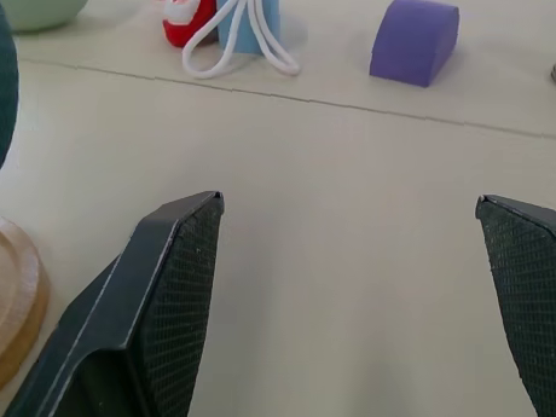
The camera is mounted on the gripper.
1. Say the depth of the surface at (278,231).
about 231 mm
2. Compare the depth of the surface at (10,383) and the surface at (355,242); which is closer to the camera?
the surface at (10,383)
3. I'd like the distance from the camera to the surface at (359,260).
about 215 mm
